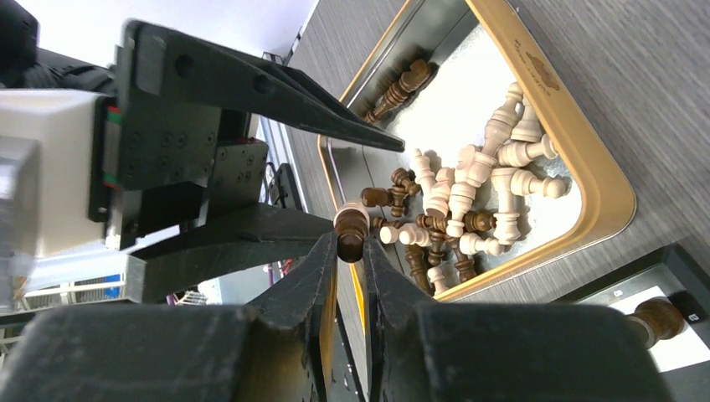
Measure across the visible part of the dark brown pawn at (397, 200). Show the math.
True size ≈ 2.7 cm
Edge pixels: (397, 186), (399, 217)
Size in pixels = √((399 - 397)² + (217 - 186)²) = 31 px
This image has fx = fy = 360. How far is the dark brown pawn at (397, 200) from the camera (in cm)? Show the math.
Depth = focal length · true size / size in pixels = 360 · 2.7 / 31 = 31.4 cm
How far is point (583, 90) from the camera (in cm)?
20.5
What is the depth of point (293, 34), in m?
0.584
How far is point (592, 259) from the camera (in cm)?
20.2
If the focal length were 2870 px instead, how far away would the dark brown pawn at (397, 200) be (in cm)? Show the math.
Depth = focal length · true size / size in pixels = 2870 · 2.7 / 31 = 250.0 cm
